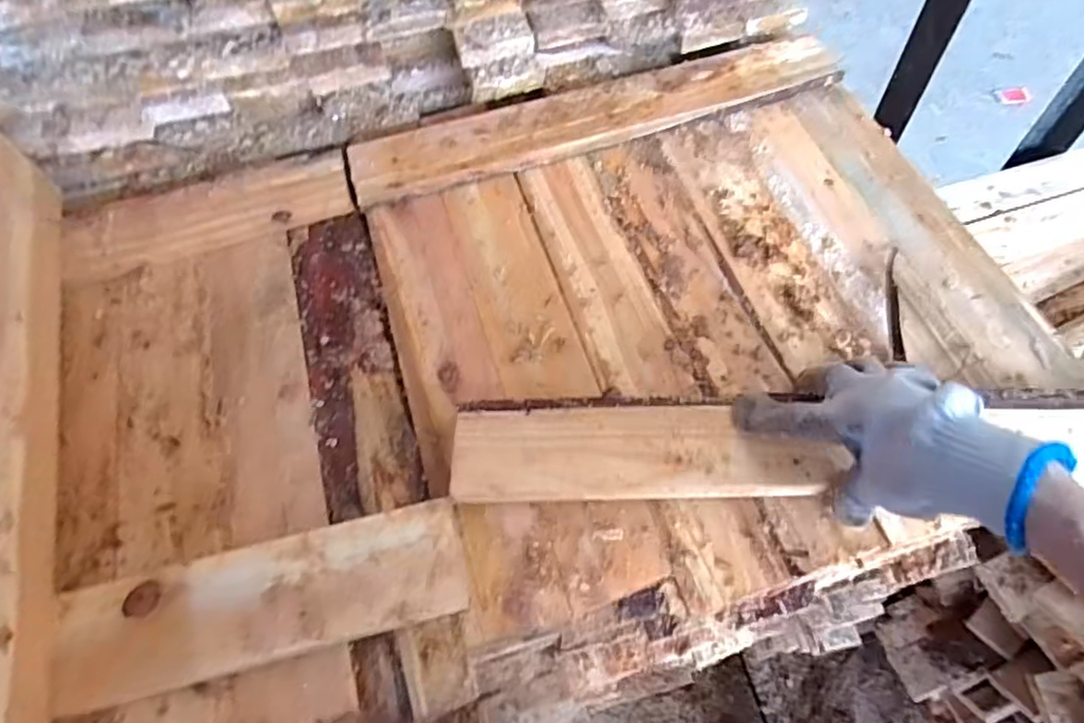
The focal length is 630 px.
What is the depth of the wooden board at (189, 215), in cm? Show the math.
Edge pixels: (60, 254), (346, 177)
Real size ≈ 27.1 cm
Size in pixels = √((346 - 60)² + (254 - 177)²) = 296 px
Distance = focal length · real size / size in pixels = 630 · 27.1 / 296 = 57.7 cm
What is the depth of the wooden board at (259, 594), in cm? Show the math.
Edge pixels: (53, 659), (463, 552)
Real size ≈ 27.6 cm
Size in pixels = √((463 - 53)² + (659 - 552)²) = 424 px
Distance = focal length · real size / size in pixels = 630 · 27.6 / 424 = 41.0 cm
